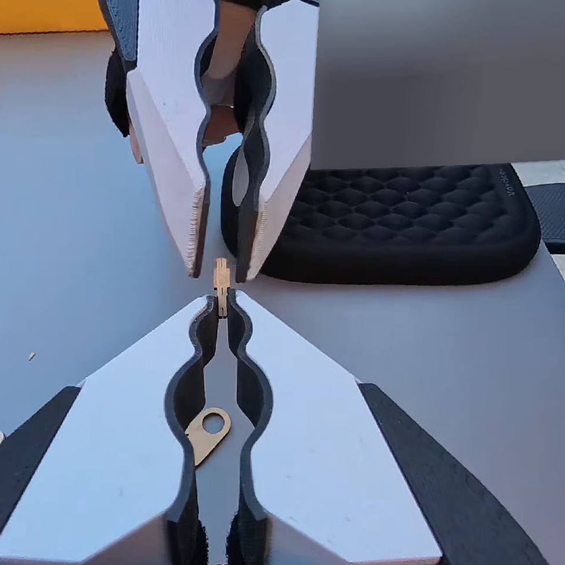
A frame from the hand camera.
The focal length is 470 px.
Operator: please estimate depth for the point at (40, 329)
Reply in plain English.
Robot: That's 9.2 in.
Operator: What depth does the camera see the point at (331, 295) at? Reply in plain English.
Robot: Roughly 10.5 in from the viewpoint.
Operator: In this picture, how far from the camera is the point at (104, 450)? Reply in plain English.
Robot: Somewhere near 3.0 in.
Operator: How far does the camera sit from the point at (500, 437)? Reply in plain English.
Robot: Depth: 8.6 in.
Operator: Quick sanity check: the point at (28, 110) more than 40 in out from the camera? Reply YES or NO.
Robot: NO.
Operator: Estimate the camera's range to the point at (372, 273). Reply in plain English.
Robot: 10.6 in from the camera.
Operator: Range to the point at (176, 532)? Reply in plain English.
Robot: The point at (176, 532) sits about 2.6 in away.
